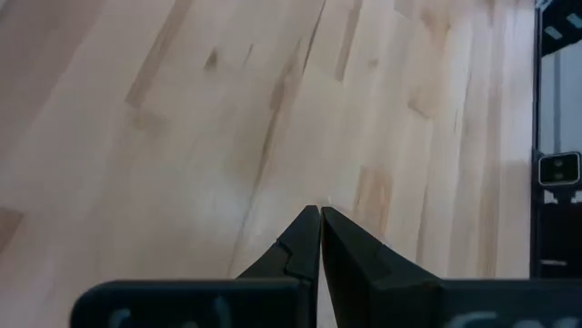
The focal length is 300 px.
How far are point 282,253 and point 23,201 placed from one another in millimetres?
211

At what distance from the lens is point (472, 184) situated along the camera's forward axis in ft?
1.192

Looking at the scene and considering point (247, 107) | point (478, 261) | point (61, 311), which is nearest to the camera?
point (61, 311)

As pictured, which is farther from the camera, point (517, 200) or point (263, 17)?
point (517, 200)

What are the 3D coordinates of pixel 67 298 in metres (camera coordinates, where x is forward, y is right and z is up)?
(0.189, -0.146, -0.085)

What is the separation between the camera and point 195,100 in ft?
0.812

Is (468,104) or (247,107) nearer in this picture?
(247,107)

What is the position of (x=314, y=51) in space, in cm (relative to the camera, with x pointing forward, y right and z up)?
(30.7, 2.1, 12.0)

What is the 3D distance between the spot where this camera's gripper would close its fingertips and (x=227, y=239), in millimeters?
146

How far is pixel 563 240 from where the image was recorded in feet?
1.257

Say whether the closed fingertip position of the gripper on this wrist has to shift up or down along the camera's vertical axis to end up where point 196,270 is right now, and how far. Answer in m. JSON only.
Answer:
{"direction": "down", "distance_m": 0.059}

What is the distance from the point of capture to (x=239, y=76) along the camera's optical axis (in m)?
0.268

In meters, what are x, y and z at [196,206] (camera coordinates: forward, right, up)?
(0.232, -0.076, -0.031)

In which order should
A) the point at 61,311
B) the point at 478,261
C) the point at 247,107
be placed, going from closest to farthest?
the point at 61,311 → the point at 247,107 → the point at 478,261

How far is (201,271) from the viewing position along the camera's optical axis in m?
0.223

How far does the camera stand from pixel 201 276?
223 millimetres

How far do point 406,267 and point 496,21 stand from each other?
549 mm

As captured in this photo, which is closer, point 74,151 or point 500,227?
point 74,151

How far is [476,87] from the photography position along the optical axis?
0.404m

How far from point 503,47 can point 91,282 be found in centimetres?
58.4

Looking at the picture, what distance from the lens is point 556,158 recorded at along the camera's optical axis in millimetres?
392

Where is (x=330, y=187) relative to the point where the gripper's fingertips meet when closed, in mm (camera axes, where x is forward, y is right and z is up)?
(173, 25, 0)

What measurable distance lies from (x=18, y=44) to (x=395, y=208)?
34.2 cm

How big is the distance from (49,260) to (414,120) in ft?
1.170

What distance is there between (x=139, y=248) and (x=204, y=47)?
174 mm

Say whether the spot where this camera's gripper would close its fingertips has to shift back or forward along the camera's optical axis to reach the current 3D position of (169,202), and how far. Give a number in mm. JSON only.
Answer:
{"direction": "forward", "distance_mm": 115}

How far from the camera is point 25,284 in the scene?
0.182 meters
